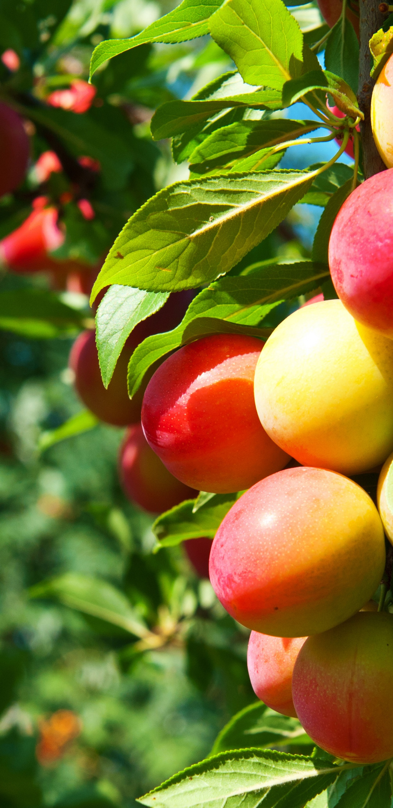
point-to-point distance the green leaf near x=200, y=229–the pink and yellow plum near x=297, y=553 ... 87 millimeters
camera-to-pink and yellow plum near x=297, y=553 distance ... 222 millimeters
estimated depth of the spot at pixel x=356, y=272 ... 219 millimeters
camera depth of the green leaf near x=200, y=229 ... 243 millimeters
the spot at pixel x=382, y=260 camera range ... 214 millimeters
